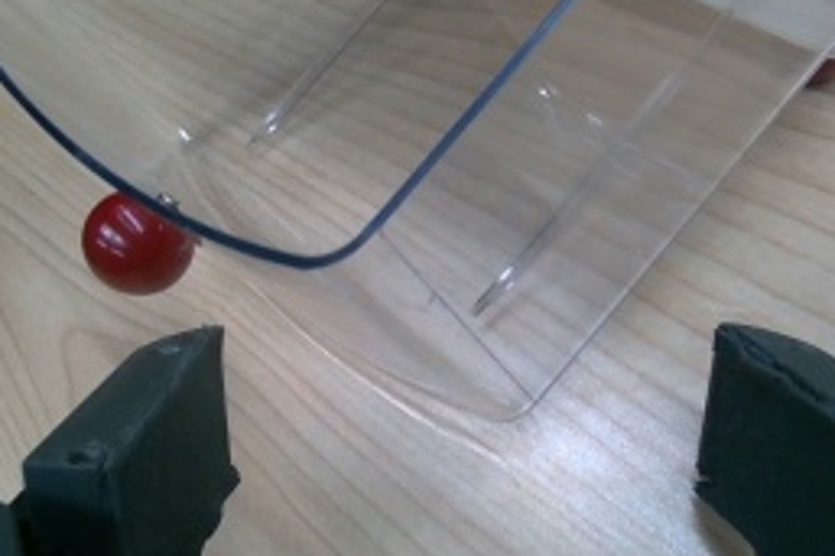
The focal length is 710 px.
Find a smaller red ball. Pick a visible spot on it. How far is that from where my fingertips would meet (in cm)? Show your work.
Where the fingertips would meet: pixel (464, 369), depth ~ 11.2 cm
Smaller red ball: pixel (138, 248), depth ~ 10.9 cm
Forward = object depth - fingertip depth = 10.9 - 11.2 = -0.3 cm
Right of the fingertips ~ -5.0 cm
Down from the fingertips ~ -1.9 cm
Total distance = sqrt(forward**2 + right**2 + down**2) = sqrt((-0.3)**2 + (-5.0)**2 + (-1.9)**2) = 5.4 cm
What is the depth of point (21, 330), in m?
0.158
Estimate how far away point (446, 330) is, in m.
0.129
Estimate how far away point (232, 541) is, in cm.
11.7
